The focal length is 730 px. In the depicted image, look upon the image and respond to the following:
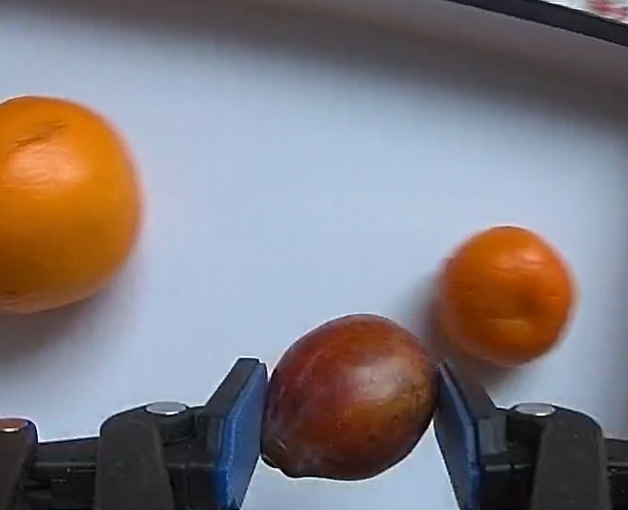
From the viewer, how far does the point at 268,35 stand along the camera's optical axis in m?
0.260

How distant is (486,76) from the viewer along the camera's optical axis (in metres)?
0.254

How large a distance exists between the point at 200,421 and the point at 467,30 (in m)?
0.181

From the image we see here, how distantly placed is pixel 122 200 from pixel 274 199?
5.8 cm

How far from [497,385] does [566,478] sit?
0.515ft

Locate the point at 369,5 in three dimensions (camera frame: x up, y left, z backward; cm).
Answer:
(8.7, -1.9, -24.3)

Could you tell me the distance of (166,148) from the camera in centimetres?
25.5

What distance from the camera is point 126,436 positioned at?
95 mm

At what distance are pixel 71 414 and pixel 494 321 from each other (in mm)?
145

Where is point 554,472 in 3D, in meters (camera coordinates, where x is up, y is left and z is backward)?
(-0.027, -0.029, -0.083)

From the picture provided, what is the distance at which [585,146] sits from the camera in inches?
9.77

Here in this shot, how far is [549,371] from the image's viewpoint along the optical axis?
0.769 feet

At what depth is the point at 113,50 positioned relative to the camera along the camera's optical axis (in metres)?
0.262

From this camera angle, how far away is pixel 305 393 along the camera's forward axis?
0.132 meters

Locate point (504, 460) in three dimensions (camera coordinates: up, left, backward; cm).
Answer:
(-3.1, -2.8, -10.2)

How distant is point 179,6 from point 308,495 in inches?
7.25

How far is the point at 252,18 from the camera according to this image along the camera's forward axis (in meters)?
0.262
